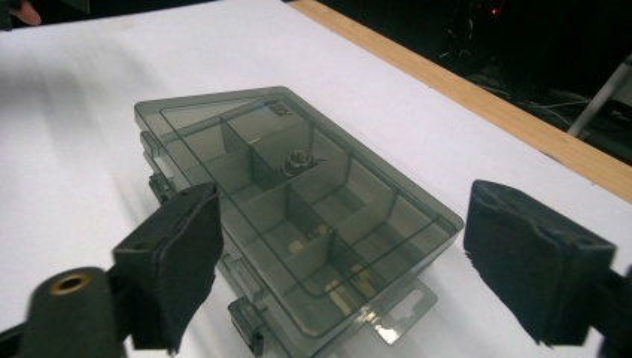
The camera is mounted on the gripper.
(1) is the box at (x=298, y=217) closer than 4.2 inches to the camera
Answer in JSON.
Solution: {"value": false}
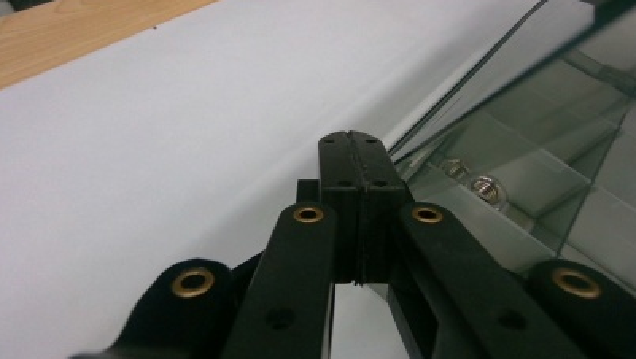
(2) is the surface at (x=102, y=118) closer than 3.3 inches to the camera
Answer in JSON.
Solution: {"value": false}
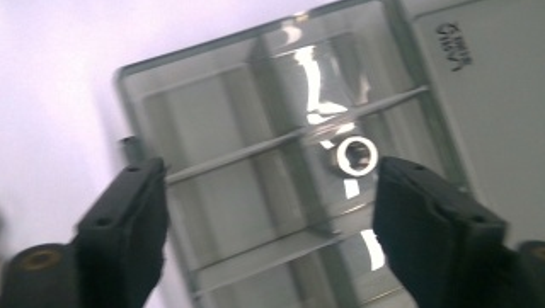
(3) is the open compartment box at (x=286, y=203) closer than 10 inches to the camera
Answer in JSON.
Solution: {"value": true}
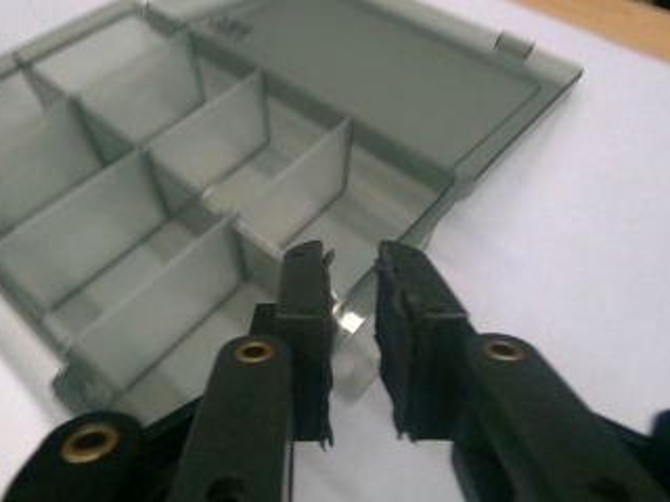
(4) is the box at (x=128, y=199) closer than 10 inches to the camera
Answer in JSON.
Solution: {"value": true}
